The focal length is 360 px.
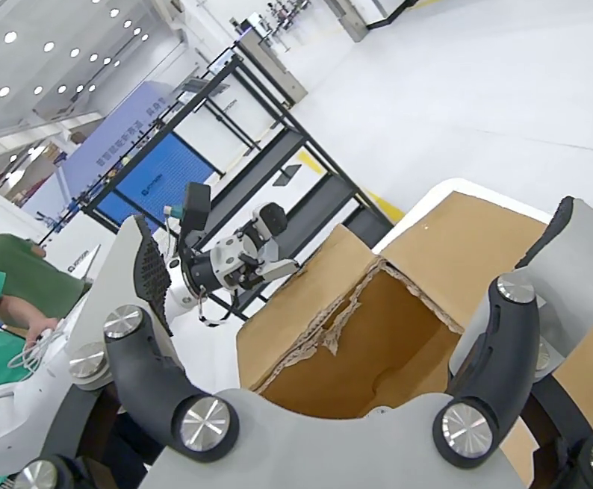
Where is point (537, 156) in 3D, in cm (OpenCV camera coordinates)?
(98.7, -34.7, 133.7)

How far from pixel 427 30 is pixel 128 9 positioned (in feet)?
15.34

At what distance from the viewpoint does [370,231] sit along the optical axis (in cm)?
183.0

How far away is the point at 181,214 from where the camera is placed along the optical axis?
466mm

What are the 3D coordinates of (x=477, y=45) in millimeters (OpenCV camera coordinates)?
(1263, -1404, 2243)

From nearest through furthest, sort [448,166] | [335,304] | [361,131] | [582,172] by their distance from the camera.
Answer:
1. [335,304]
2. [582,172]
3. [448,166]
4. [361,131]

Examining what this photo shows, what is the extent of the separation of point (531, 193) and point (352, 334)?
1.23 m

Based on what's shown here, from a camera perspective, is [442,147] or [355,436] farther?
[442,147]

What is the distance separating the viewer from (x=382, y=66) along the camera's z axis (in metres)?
3.40

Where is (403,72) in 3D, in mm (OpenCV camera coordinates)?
(891, -1492, 2912)

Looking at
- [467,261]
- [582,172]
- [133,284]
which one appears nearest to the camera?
[133,284]

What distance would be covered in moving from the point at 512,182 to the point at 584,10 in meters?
1.31

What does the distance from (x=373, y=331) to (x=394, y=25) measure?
4696 mm

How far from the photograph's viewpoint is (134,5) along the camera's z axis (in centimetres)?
528.8

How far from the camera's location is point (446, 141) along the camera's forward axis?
1878mm

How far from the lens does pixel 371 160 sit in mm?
2404

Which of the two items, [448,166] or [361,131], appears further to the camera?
[361,131]

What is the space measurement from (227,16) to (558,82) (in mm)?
4993

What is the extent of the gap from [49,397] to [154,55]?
241.68 inches

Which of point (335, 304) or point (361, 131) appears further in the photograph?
point (361, 131)

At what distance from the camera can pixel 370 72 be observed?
3.59 m

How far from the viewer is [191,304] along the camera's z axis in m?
0.53

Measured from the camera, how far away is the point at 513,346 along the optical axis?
71mm
